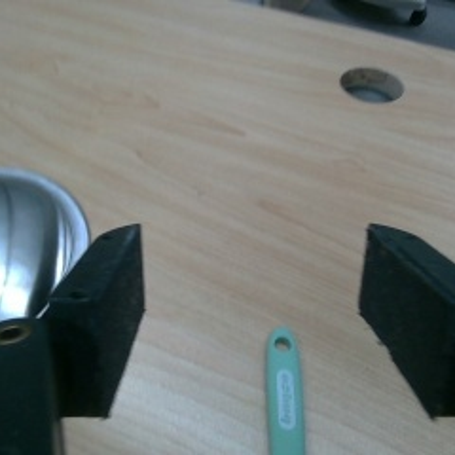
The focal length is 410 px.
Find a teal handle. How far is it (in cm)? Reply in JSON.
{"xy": [285, 383], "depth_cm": 17.6}
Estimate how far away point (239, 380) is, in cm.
18.4
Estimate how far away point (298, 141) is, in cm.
28.4
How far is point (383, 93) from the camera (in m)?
0.328
